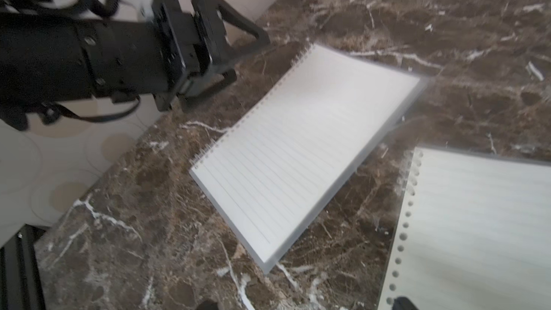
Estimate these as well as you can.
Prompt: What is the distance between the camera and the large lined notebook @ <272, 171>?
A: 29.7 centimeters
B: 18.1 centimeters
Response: A

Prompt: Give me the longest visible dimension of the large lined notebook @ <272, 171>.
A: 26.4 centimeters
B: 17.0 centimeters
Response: A

